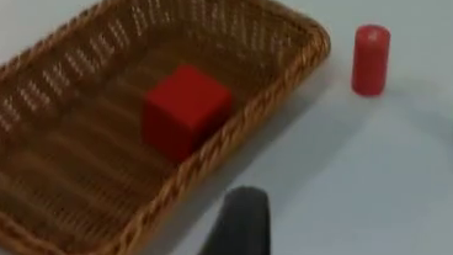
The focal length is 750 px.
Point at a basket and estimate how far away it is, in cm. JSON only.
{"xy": [33, 152], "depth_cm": 58.0}
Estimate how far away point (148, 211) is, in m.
0.480
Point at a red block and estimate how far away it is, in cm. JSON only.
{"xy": [188, 105], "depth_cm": 54.5}
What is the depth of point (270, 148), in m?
0.599
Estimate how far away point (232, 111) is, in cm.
61.1
